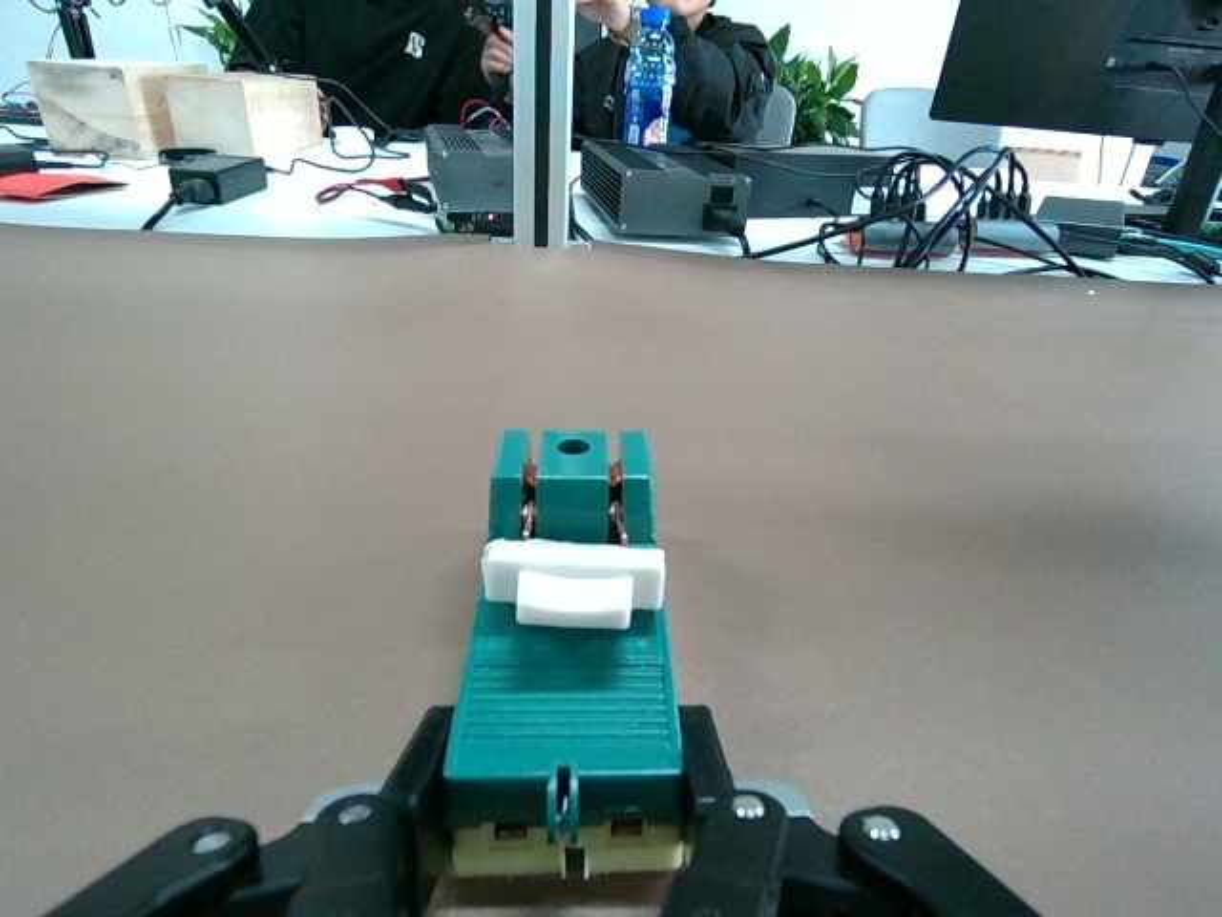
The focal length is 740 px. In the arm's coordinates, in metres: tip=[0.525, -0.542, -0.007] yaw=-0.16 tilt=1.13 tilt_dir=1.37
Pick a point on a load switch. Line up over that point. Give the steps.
Load switch: pixel (573, 600)
Going straight down, the gripper lands at: (570, 746)
Gap right in the picture ≈ -0.001 m
Gap up in the picture ≈ 0.003 m
Picture right, in the arm's axes = (cos(yaw), sin(yaw)) = (cos(-0.16), sin(-0.16)) = (0.987, -0.159)
Picture up, in the arm's axes = (-sin(yaw), cos(yaw)) = (0.159, 0.987)
Move = gap right * picture right + gap up * picture up = -0.001 * (0.987, -0.159) + 0.003 * (0.159, 0.987) = (-0.001, 0.003) m
New position = tip + move = (0.525, -0.542) + (-0.001, 0.003) = (0.524, -0.539) m
Distance to move = sqrt((-0.001)^2 + 0.003^2) = 0.003 m
Lined up before the move (within 0.02 m)? 0.003 < 0.02, so yes
